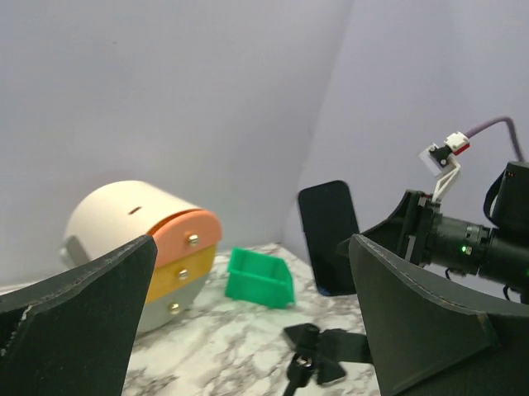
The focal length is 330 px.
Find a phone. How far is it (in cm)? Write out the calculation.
Pixel: (327, 214)
Opposite edges: (321, 184), (345, 295)
Span in the image = √((345 − 321)² + (295 − 184)²) = 114 px
Real span ≈ 15.3 cm
Depth = focal length × real span / span in the image = 330 × 15.3 / 114 = 44.3 cm
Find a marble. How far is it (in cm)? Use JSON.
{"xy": [226, 348], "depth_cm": 62.9}
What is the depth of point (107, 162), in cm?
66.6
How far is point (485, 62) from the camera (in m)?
0.70
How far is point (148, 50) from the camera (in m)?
0.63
